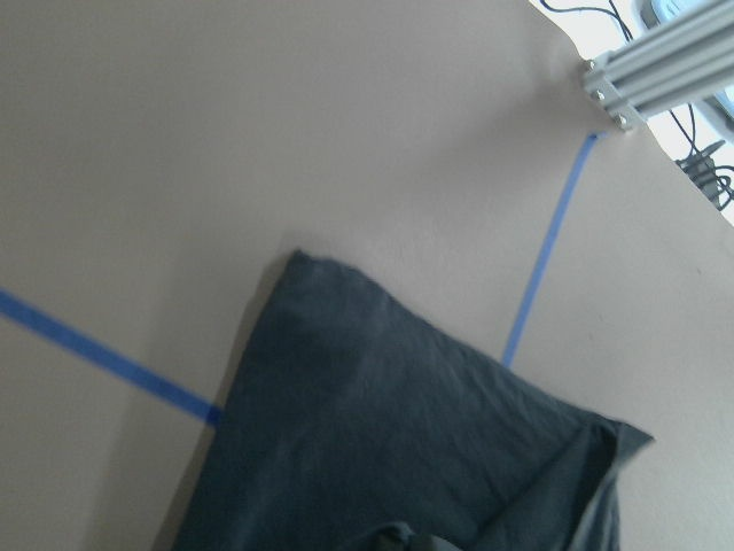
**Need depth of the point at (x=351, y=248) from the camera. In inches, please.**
Around 13.4 inches.

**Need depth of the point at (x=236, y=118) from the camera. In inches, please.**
Around 12.5 inches.

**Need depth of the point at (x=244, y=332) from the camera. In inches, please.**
Around 12.0 inches.

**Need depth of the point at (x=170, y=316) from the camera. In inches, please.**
Around 11.3 inches.

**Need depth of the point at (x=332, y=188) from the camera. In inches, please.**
Around 13.4 inches.

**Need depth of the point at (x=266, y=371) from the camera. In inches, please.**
Around 11.9 inches.

